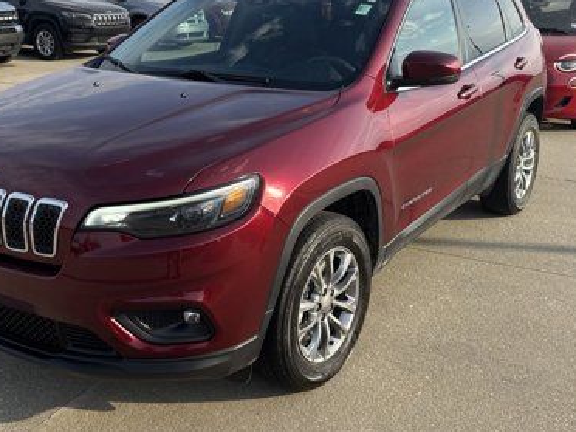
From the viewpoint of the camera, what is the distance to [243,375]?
294 centimetres

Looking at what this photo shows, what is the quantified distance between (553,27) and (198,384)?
798 centimetres

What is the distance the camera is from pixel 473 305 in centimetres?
416

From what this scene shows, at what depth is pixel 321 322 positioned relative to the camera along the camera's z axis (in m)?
3.19

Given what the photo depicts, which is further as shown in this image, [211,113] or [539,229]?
[539,229]

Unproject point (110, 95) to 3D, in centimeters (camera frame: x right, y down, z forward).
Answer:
(-82, -56, 338)

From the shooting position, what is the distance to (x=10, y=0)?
46.2 ft

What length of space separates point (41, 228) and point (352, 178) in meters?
1.29

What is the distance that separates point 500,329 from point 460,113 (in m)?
1.22

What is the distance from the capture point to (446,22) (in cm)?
428

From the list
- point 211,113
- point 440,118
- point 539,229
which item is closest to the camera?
point 211,113

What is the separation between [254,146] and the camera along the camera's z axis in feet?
9.02

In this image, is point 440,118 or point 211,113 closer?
point 211,113

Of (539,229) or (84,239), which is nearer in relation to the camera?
(84,239)

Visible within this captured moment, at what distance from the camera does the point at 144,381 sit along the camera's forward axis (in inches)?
103

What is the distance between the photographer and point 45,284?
8.45ft

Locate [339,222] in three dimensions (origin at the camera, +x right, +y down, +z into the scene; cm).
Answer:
(21, 3, 309)

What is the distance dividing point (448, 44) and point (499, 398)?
79.7 inches

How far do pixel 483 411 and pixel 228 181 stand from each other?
4.94 feet

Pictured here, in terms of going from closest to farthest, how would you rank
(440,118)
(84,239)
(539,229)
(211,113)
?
1. (84,239)
2. (211,113)
3. (440,118)
4. (539,229)

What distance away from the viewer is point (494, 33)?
16.4ft

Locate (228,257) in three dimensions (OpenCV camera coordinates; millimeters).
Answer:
(-208, 145, 2557)

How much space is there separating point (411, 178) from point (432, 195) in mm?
411
